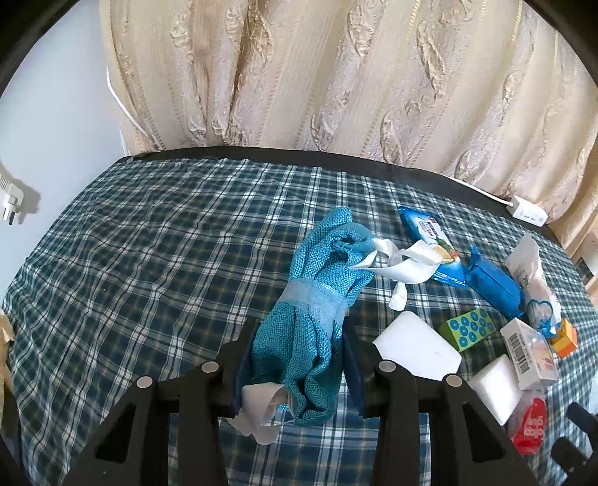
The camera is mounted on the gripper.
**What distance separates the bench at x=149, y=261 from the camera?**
18.9 centimeters

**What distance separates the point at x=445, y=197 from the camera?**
33.1 centimeters

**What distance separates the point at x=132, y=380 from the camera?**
11.7 centimeters

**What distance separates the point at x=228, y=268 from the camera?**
19.4 centimeters

